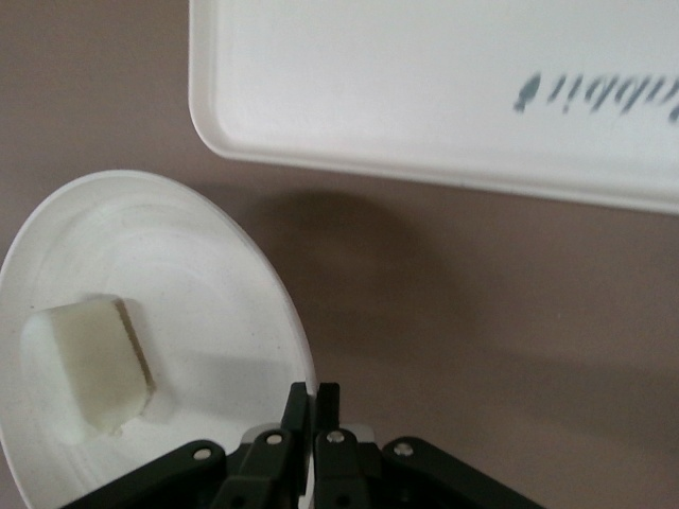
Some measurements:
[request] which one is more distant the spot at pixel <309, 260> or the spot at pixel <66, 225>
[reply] the spot at pixel <309, 260>
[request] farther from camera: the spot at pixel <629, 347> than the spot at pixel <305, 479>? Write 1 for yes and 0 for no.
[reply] 1
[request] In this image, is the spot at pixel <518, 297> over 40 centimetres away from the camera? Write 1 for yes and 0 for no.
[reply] 0
